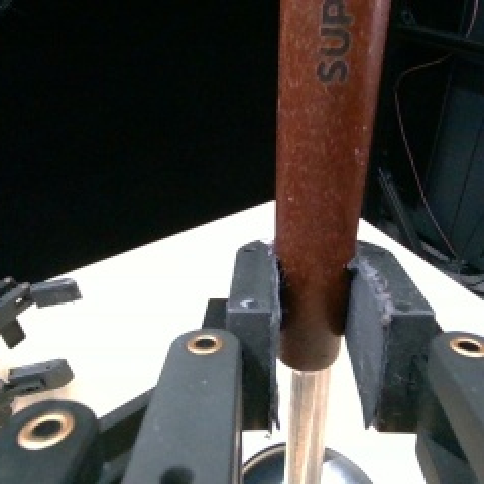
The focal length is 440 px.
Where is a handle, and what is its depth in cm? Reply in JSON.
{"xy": [329, 150], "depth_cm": 7.9}
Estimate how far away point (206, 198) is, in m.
1.27
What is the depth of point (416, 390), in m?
0.07
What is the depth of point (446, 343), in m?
0.07
